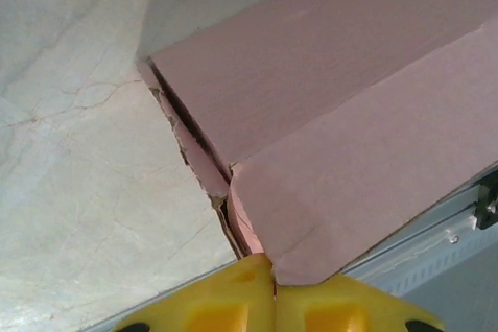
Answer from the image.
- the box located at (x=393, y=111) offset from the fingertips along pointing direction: 0.9 in
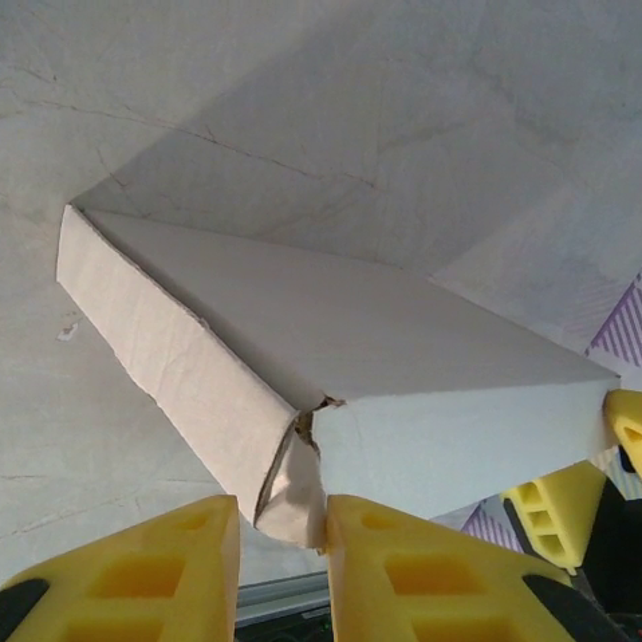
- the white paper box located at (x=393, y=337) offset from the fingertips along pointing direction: 2.7 in
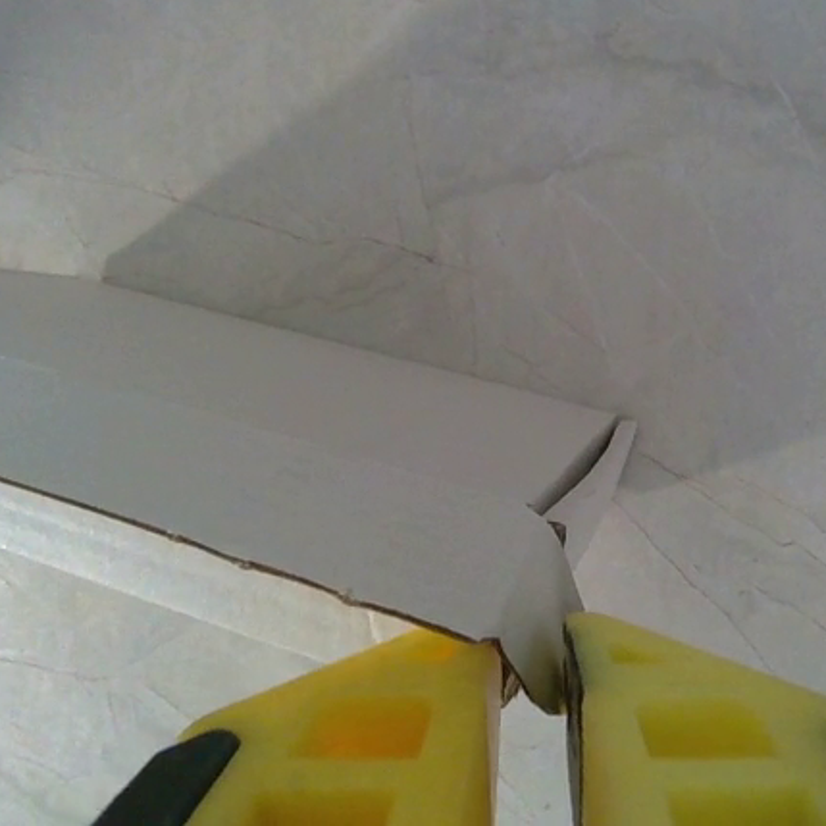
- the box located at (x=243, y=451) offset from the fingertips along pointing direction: 0.7 in
